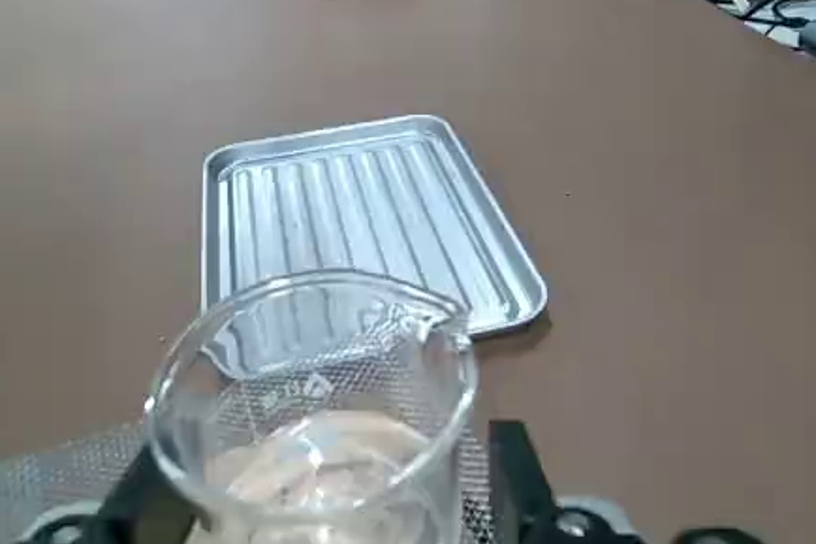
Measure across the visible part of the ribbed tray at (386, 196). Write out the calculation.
Physical size ≈ 21.3 cm
Edges: (203, 219), (513, 228)
Size in pixels = √((513 - 203)² + (228 - 219)²) = 310 px
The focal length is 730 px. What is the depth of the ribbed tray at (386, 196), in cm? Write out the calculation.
Depth = focal length · physical size / size in pixels = 730 · 21.3 / 310 = 50.2 cm
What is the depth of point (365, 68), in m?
0.728
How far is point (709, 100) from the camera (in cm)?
62.1
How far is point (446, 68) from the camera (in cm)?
71.3
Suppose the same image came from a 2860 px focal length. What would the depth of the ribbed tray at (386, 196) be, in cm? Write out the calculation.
Depth = focal length · physical size / size in pixels = 2860 · 21.3 / 310 = 196.5 cm
